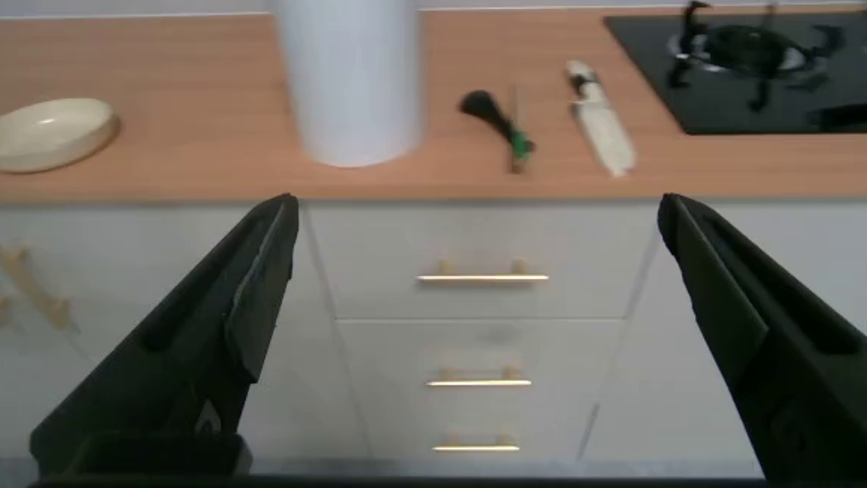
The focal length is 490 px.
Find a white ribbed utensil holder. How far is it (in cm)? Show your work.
Location: (348, 52)
Edge pixels: (286, 61), (419, 49)
Size in pixels = √((419 − 286)² + (61 − 49)²) = 134 px
Physical size ≈ 12.8 cm
Depth = focal length × physical size / size in pixels = 490 × 12.8 / 134 = 46.8 cm
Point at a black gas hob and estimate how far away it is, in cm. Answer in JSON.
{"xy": [778, 61], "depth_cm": 67.2}
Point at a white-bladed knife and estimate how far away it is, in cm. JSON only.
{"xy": [600, 117], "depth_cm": 56.1}
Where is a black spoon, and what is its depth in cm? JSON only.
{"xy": [491, 117], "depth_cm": 56.6}
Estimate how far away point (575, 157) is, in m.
0.52
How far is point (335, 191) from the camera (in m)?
0.49
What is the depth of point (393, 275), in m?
0.58
